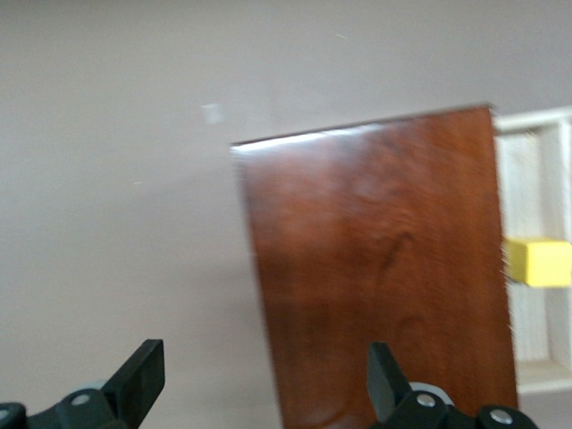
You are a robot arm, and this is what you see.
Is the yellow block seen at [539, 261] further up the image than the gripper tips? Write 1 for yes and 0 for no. 1
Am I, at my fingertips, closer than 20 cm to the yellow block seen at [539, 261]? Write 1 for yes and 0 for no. 0
